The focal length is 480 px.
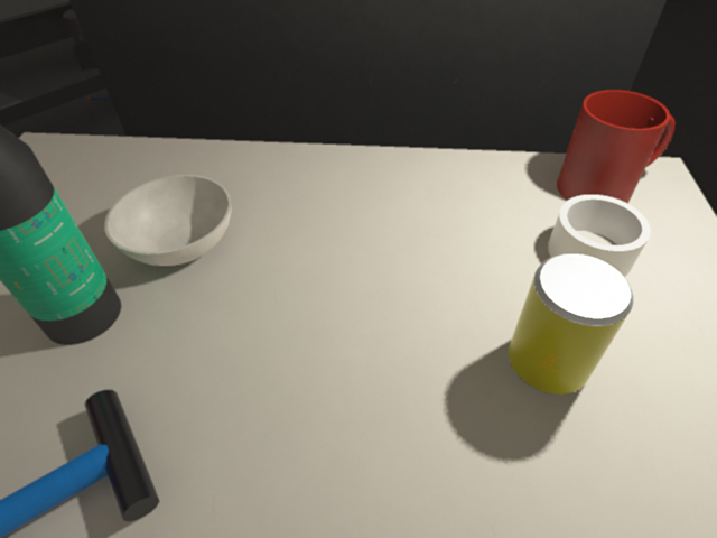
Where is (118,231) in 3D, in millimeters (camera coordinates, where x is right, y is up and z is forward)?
(-273, 43, 549)

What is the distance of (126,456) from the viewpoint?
14.85 inches

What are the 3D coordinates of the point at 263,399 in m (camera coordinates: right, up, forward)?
(-0.085, -0.118, 0.436)

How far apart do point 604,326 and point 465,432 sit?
143mm

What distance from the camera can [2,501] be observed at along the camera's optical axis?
1.171 feet

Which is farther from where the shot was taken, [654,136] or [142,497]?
[654,136]

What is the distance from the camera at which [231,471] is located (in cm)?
39.3

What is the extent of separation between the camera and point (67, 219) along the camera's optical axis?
424 mm

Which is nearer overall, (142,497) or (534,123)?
(142,497)

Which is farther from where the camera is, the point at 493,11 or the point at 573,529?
the point at 493,11

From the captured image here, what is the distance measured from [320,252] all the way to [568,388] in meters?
0.295

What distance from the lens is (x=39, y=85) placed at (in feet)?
4.219

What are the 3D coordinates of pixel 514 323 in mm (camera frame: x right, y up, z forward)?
(158, -55, 488)

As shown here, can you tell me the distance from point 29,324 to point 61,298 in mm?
99

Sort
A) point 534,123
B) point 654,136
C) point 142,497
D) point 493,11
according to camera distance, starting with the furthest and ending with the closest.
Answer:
point 534,123 → point 493,11 → point 654,136 → point 142,497

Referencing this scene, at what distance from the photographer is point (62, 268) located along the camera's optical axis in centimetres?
42.5

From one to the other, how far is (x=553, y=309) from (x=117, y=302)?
1.389ft

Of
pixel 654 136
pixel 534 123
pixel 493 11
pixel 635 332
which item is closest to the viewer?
pixel 635 332

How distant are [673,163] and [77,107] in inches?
65.66

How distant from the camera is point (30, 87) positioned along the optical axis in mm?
1278

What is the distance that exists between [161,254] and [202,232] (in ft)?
0.304

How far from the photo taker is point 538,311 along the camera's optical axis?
38.1 centimetres

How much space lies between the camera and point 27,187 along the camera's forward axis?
1.229ft
